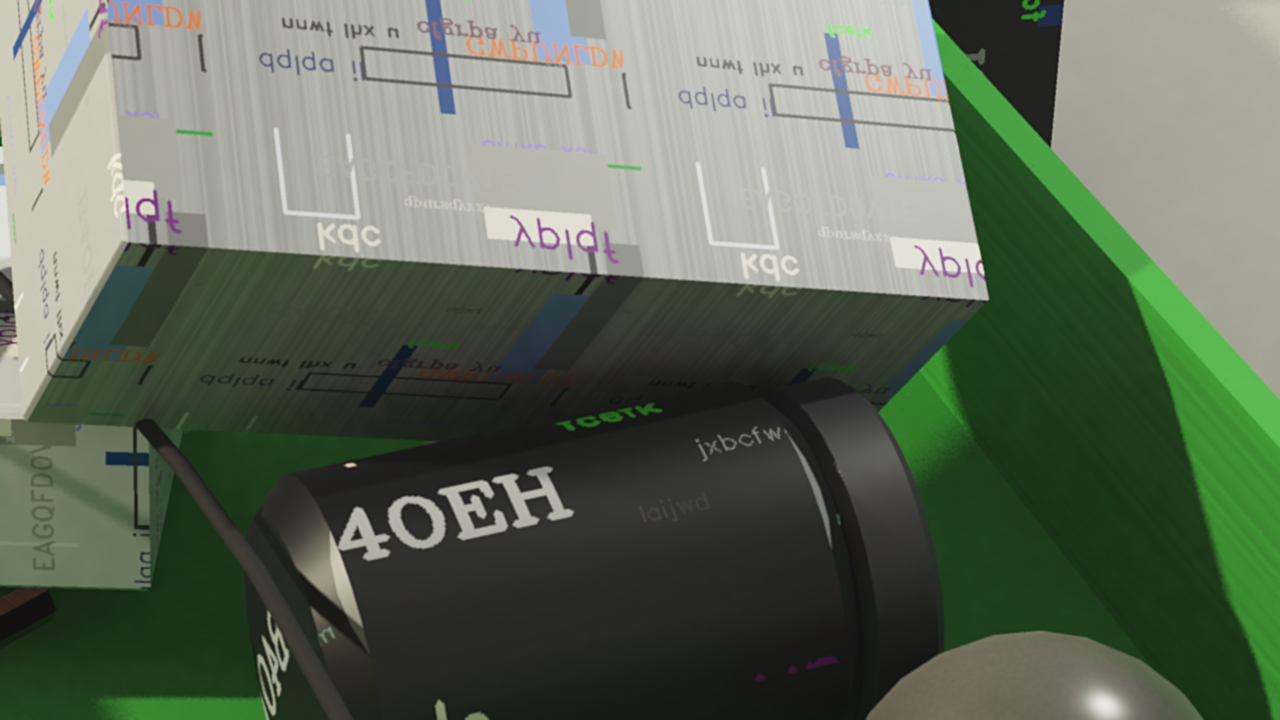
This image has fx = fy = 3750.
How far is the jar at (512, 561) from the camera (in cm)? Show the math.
True size ≈ 11.2 cm
Endpoints: (269, 572), (933, 544)
Size in pixels = √((933 − 269)² + (572 − 544)²) = 665 px
Depth = focal length × true size / size in pixels = 3750 × 11.2 / 665 = 63.2 cm
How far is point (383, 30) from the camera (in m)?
0.634
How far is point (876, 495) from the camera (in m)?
0.636
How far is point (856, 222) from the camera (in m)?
0.654
